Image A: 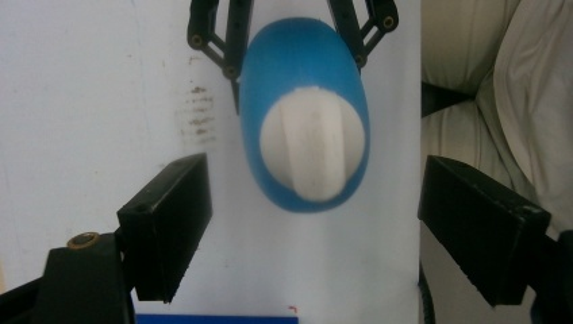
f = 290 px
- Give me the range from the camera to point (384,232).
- 32.9 cm
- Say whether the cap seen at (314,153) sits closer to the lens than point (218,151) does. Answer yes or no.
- Yes
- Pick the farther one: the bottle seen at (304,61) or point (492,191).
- The bottle seen at (304,61)
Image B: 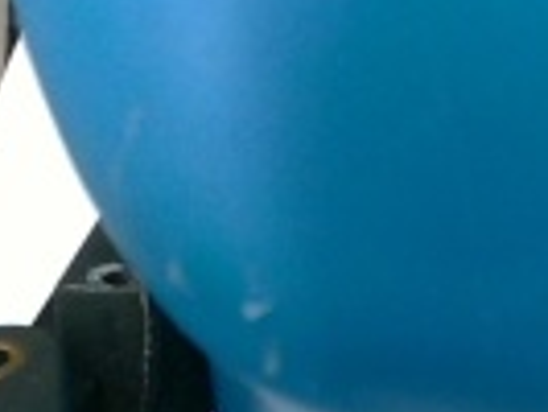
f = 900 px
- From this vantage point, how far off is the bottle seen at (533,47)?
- 4.1 cm
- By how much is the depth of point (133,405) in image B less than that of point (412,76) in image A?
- 22.9 cm
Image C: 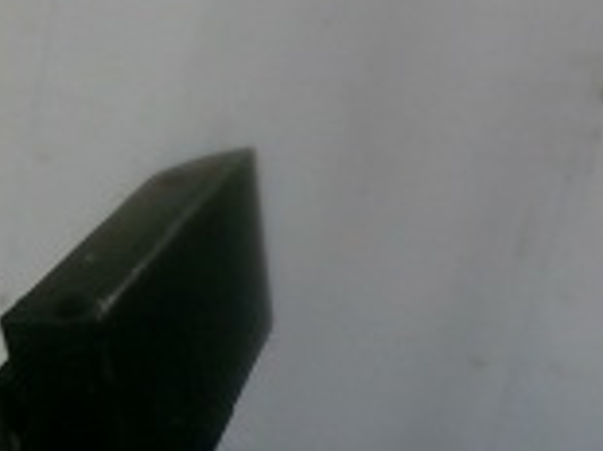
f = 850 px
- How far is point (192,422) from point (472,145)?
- 18.7 cm
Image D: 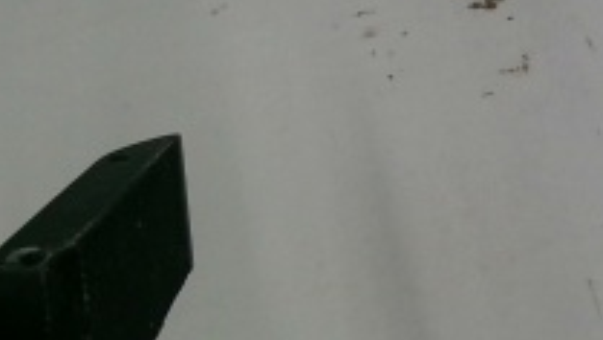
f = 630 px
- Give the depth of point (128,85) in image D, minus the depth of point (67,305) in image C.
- 19.1 cm
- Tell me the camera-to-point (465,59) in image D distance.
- 25.6 cm
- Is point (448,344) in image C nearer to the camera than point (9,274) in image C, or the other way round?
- Point (448,344) in image C
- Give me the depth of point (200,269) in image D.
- 24.3 cm
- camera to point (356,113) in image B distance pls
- 4.4 cm
